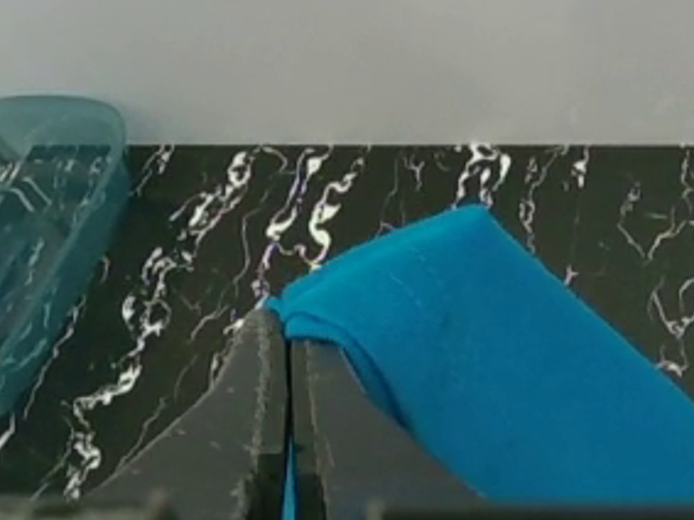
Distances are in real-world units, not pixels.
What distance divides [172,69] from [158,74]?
0.067 feet

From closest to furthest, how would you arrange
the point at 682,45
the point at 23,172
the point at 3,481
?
the point at 682,45 → the point at 3,481 → the point at 23,172

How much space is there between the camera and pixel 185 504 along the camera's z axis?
3.13 inches

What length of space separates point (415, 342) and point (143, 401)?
2.250 feet

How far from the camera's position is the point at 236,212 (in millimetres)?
883

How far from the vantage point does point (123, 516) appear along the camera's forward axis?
0.118ft

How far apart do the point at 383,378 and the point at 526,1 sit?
0.612 m

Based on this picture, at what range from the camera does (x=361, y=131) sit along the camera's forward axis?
34.46 inches

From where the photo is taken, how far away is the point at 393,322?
0.137 meters

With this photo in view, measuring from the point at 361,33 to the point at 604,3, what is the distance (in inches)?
7.47

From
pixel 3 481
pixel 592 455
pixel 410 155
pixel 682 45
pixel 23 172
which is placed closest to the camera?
pixel 592 455

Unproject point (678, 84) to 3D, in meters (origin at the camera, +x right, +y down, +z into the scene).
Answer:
(0.249, -0.133, 0.729)

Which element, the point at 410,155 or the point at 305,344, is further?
the point at 410,155

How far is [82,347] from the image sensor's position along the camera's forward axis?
0.844 meters

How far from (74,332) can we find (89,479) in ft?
0.493

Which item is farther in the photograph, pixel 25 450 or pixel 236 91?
pixel 236 91

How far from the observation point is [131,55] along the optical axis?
86.0 cm

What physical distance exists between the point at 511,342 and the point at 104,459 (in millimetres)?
671

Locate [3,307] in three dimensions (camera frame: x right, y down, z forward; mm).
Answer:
(-325, 45, 897)

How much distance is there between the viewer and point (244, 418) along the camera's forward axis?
10.1cm

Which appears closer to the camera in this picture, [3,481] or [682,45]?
[682,45]

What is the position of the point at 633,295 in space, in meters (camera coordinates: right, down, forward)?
(0.209, 0.025, 0.715)

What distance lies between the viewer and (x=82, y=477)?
0.765 m
